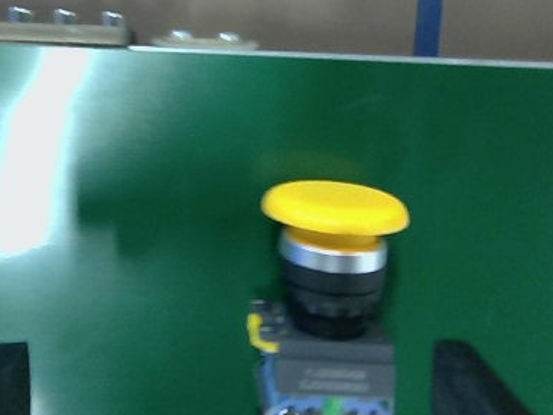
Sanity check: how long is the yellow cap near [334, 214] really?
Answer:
4.8 centimetres
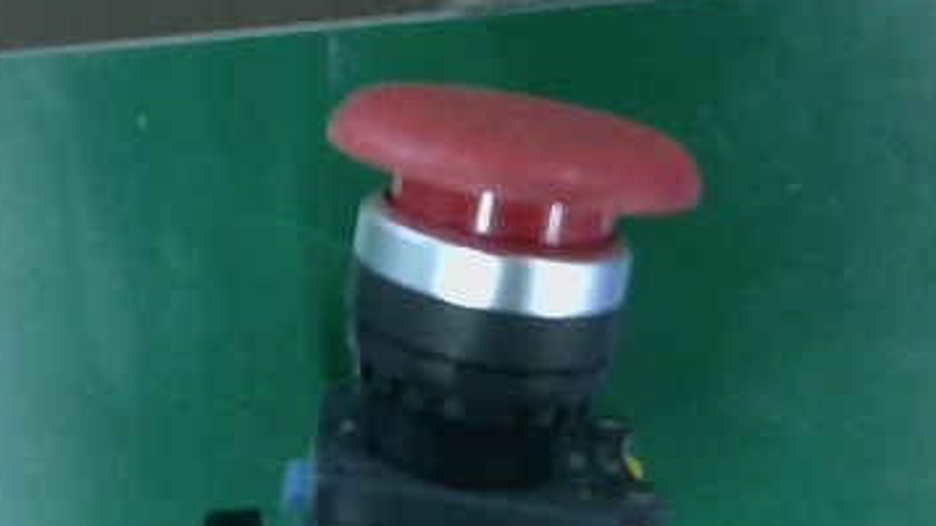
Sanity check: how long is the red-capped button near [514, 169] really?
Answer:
4.3 centimetres
